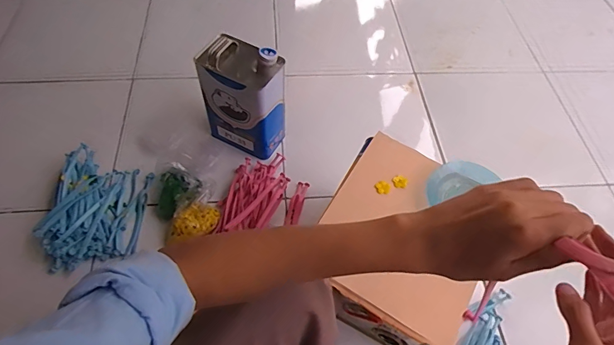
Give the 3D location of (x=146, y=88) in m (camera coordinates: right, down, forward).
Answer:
(-0.413, -0.216, 1.008)

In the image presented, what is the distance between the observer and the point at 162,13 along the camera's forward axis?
119.5 cm

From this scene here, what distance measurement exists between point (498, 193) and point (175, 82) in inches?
35.36

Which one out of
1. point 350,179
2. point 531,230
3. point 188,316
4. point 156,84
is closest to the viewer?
point 531,230

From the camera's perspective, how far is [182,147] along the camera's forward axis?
0.89 metres

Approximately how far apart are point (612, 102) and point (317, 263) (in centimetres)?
113.6

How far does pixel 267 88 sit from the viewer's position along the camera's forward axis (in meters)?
0.77

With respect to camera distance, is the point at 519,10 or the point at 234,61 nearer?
the point at 234,61

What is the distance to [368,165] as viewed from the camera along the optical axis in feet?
2.13

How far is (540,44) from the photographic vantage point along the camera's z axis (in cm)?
116.2

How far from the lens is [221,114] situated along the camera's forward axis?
0.85 metres

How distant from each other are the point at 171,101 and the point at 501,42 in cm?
95.7

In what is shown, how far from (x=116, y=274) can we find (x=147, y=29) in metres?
1.11

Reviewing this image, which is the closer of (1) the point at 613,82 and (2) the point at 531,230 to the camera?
(2) the point at 531,230

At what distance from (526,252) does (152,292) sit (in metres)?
0.26

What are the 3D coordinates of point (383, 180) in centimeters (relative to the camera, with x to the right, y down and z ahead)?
(12.5, 1.3, 63.6)

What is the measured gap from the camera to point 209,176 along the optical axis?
0.87m

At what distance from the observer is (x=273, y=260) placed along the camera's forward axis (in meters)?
0.32

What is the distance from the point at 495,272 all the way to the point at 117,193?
0.76 metres

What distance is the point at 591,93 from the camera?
1.08m

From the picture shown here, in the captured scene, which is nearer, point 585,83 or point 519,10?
point 585,83

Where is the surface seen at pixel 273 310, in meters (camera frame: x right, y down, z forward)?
(-0.031, 0.130, 0.368)

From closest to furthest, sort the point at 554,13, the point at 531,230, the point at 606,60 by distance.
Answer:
the point at 531,230 < the point at 606,60 < the point at 554,13
